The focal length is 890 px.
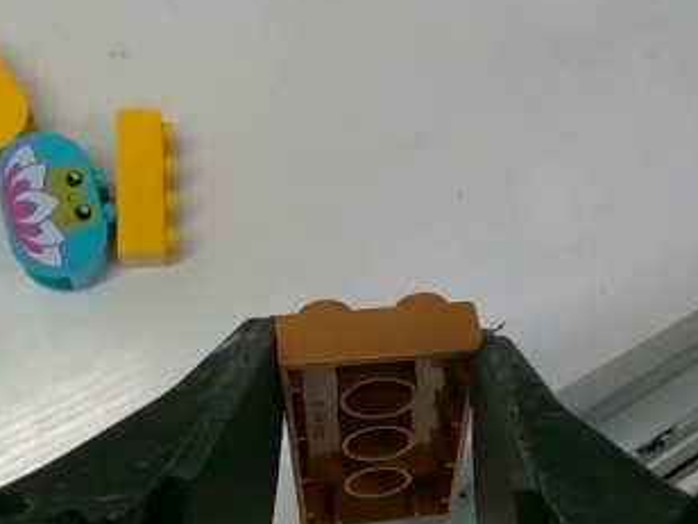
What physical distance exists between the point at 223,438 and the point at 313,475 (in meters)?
0.073

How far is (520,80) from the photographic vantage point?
0.465m

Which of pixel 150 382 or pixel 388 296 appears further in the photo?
pixel 388 296

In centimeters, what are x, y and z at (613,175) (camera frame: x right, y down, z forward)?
(14.1, -4.6, 46.4)

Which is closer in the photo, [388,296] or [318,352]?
[318,352]

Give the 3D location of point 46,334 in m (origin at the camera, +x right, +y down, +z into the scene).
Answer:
(-0.129, 0.031, 0.392)

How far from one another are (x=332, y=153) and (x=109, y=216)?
4.43 inches

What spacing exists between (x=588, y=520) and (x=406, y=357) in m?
0.069

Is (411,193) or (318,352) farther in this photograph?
(411,193)

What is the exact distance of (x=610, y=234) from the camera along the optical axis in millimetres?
456

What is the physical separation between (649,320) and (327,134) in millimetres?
190

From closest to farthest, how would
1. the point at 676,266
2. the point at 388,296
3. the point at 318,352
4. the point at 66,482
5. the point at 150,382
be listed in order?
the point at 66,482, the point at 318,352, the point at 150,382, the point at 388,296, the point at 676,266

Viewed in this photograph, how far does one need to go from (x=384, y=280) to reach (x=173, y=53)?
0.148 metres

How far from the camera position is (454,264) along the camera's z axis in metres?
0.436

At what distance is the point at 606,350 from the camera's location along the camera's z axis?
17.41 inches

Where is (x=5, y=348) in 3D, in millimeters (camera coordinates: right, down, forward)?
(-145, 36, 388)

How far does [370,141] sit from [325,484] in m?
0.290

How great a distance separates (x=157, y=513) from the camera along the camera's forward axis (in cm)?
7.6

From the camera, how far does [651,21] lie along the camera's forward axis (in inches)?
19.28

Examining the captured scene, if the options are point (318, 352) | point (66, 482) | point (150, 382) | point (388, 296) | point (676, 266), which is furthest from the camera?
point (676, 266)

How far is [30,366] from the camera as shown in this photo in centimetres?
38.8

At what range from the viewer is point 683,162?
47.4 centimetres

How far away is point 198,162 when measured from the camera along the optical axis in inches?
16.61
